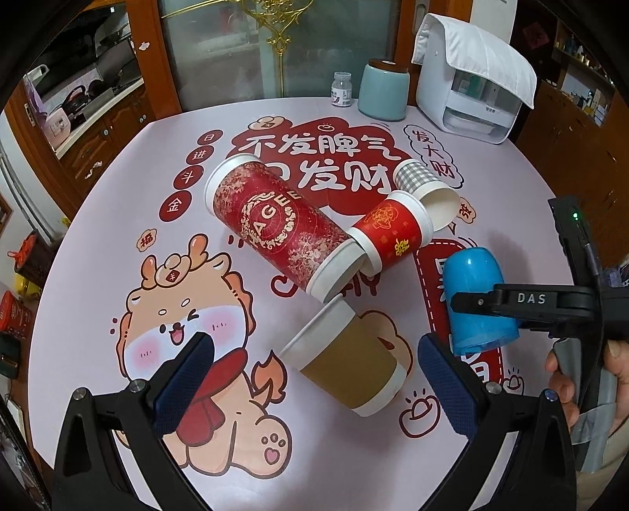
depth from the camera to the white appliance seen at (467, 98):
35 cm
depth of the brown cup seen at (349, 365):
15 cm
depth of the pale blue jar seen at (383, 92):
39 cm
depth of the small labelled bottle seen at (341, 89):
44 cm
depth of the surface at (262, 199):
21 cm
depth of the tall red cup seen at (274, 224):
20 cm
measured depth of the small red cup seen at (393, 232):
22 cm
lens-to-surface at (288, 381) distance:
20 cm
